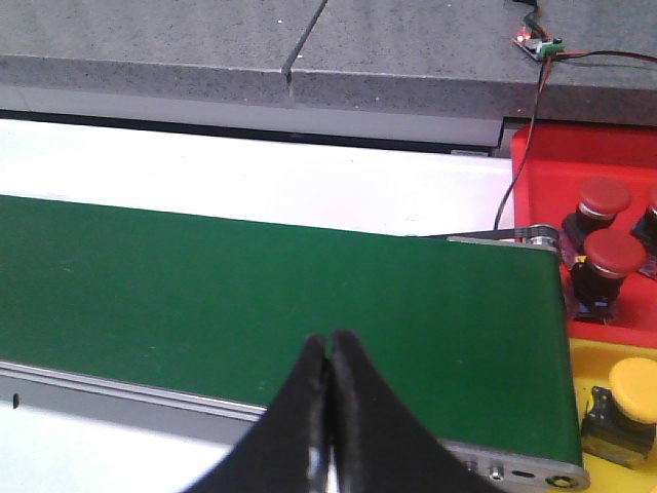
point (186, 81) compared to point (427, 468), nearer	point (427, 468)
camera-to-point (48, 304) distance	36.5 centimetres
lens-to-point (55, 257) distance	39.7 centimetres
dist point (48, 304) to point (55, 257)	4.7 centimetres
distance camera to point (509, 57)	49.8 centimetres
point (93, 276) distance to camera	38.0 centimetres
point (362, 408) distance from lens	8.0 centimetres
